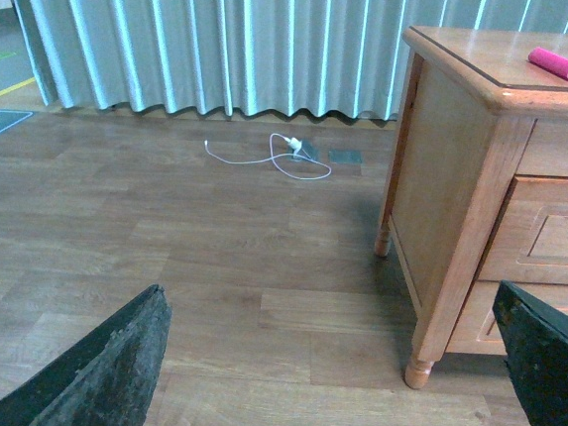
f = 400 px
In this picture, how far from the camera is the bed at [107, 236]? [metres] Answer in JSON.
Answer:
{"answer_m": null}
